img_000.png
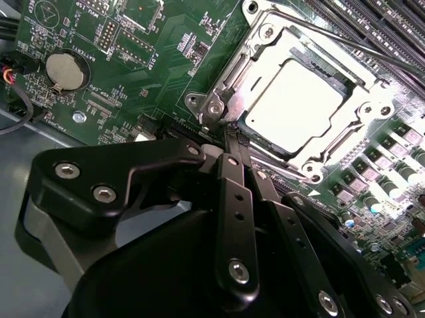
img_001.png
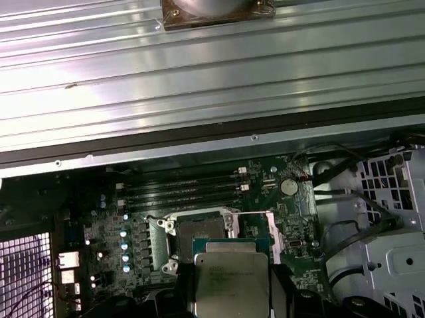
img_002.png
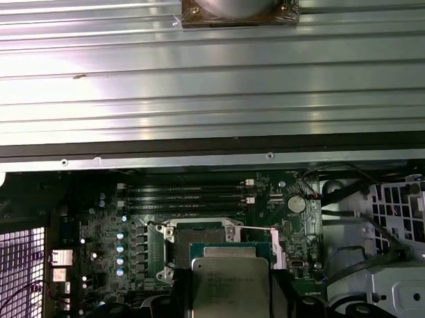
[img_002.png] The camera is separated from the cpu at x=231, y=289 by 14.8 centimetres.
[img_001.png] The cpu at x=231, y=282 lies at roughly 15.0 centimetres from the camera.
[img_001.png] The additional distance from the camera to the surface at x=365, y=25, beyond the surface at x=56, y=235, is 7.1 centimetres.
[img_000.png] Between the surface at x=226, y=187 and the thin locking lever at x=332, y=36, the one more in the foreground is the surface at x=226, y=187.
